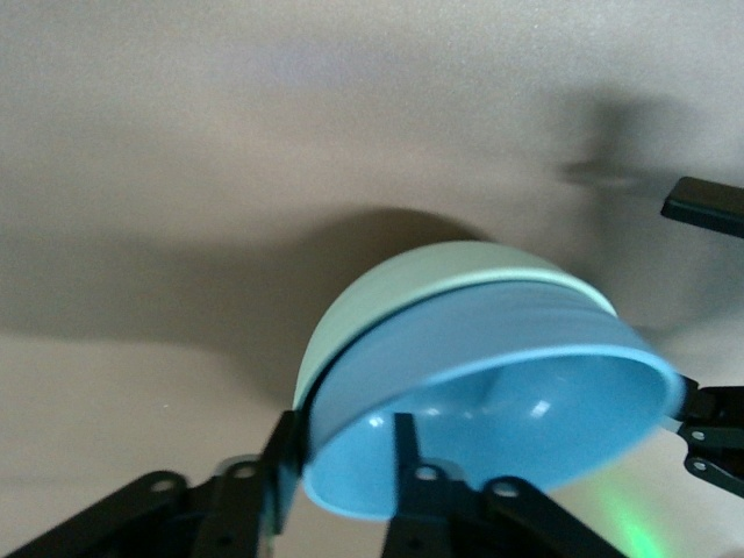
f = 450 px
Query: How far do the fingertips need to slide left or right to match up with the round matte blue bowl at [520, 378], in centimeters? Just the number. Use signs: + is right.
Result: +7.4
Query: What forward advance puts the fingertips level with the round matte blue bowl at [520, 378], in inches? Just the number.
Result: 1.4
